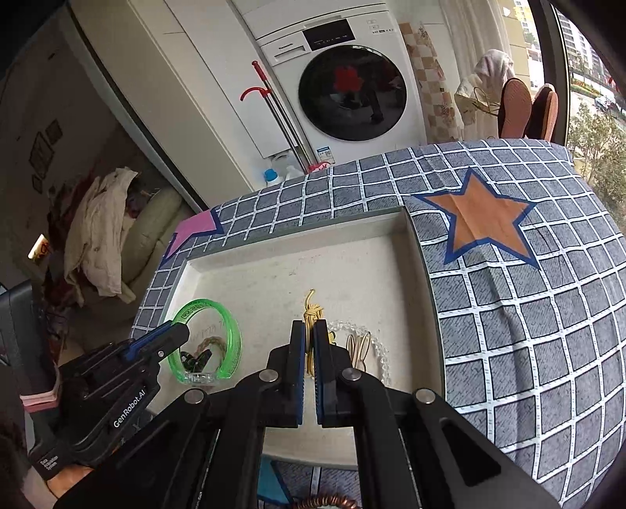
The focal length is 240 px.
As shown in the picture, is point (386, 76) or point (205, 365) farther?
point (386, 76)

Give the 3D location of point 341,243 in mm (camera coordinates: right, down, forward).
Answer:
(38, -26, 255)

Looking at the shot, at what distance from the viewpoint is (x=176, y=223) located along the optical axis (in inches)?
39.60

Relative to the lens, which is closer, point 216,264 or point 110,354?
point 110,354

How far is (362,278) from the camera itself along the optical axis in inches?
8.68

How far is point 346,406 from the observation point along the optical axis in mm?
64

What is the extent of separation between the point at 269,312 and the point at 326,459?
0.494ft

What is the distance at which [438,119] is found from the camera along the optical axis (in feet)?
3.044

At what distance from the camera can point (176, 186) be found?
0.995m

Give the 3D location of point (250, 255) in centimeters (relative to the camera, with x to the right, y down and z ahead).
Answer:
(-6.7, -1.4, 28.7)

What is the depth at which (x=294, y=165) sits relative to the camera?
118.8 cm

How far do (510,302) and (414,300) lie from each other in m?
0.088

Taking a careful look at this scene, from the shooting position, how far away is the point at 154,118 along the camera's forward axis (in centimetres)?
69.3

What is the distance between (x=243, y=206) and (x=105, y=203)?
0.972m

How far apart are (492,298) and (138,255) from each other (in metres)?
1.100

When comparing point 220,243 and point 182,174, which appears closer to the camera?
point 220,243

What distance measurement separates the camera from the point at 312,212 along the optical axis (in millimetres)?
313

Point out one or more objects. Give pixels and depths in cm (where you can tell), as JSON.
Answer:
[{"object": "grey checked cloth", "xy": [527, 352]}, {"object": "orange star", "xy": [485, 225], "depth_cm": 19.7}]
